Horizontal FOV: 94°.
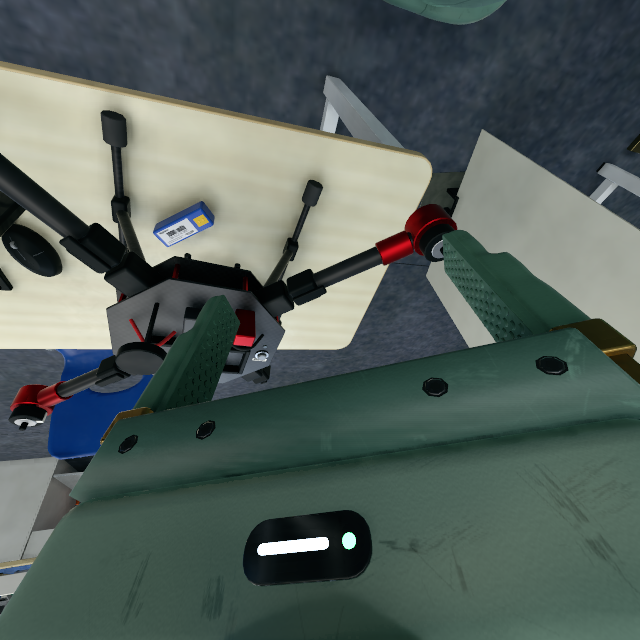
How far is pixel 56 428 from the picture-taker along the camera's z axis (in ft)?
3.541

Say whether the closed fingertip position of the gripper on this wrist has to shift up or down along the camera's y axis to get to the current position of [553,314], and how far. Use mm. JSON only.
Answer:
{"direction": "down", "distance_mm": 18}

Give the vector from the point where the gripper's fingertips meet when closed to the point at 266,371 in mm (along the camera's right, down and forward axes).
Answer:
(-93, 103, 328)

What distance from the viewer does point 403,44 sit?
973 millimetres

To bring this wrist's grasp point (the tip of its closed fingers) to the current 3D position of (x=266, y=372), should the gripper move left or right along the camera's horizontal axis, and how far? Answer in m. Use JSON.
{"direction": "left", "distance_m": 0.092}

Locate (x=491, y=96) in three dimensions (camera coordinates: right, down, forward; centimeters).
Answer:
(65.7, -85.6, 113.1)

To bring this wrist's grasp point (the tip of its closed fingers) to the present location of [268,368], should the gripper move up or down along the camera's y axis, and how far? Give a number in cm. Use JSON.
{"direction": "down", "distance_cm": 10.0}

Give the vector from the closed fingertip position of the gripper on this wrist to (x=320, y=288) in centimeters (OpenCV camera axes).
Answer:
(-0.5, -1.7, 18.3)

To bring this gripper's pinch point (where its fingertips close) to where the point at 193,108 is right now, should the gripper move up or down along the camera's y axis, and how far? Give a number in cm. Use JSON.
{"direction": "up", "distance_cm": 27.4}

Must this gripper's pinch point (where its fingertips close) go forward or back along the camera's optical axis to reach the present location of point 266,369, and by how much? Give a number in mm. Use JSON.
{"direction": "forward", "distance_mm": 331}

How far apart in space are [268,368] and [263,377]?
2.0 cm

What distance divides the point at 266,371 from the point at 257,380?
0.81 inches

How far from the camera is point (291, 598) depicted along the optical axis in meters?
0.038

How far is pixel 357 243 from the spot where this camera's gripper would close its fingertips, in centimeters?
50.0

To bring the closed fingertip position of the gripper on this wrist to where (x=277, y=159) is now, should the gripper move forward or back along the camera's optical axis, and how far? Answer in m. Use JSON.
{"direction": "forward", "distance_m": 0.324}

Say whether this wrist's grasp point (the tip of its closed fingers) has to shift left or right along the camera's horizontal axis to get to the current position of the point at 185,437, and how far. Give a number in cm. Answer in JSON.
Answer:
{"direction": "left", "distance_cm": 3.6}

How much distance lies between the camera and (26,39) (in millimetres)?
831

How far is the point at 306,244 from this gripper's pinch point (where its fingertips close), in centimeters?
47.5

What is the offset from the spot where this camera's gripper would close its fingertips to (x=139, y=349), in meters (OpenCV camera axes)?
(-0.158, 0.044, 0.098)

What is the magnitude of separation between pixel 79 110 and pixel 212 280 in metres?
0.304
